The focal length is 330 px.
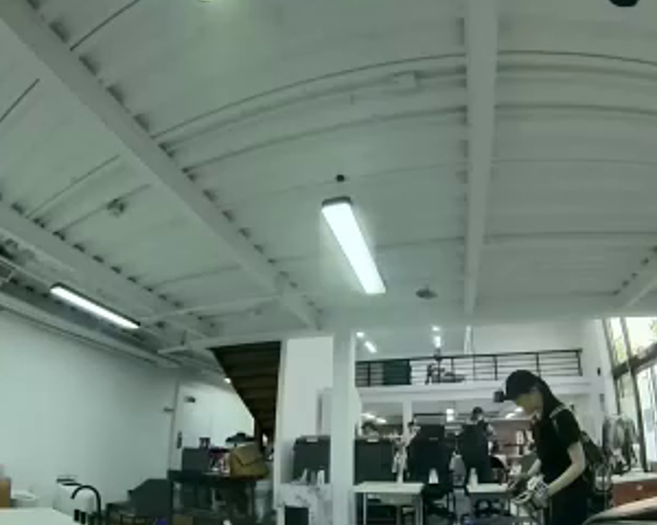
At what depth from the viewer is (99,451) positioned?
4.25 metres

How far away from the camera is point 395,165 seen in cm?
241.4

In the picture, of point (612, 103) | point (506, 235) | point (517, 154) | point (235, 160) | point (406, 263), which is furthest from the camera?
point (406, 263)

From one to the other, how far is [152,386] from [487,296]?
226.40 inches

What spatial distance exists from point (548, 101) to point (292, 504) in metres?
4.19

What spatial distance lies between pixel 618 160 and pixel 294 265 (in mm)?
3067

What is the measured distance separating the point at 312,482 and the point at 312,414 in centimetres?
170.6

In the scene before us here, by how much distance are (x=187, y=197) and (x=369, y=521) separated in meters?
4.00

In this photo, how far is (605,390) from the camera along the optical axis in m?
5.67

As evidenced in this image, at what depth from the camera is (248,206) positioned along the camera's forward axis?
2904 millimetres

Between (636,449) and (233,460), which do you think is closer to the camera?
(233,460)

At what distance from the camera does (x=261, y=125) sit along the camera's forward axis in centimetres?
222.1

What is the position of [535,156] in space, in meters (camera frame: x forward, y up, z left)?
(2.124, 0.829, -1.389)

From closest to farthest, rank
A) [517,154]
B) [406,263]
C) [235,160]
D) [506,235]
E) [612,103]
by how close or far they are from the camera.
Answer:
1. [612,103]
2. [517,154]
3. [235,160]
4. [506,235]
5. [406,263]

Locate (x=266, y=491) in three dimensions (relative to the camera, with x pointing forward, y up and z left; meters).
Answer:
(3.883, -3.067, 0.998)

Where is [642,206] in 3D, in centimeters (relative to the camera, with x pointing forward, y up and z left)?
(220.4, 69.6, -261.5)

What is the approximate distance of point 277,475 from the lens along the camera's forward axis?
12.670 ft

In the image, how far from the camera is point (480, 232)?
2.61m

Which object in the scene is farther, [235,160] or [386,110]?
[235,160]

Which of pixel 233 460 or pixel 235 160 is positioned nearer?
pixel 235 160

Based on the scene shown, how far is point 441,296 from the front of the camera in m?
4.06

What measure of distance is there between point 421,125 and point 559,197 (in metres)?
1.32

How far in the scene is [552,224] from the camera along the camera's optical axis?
2651 mm
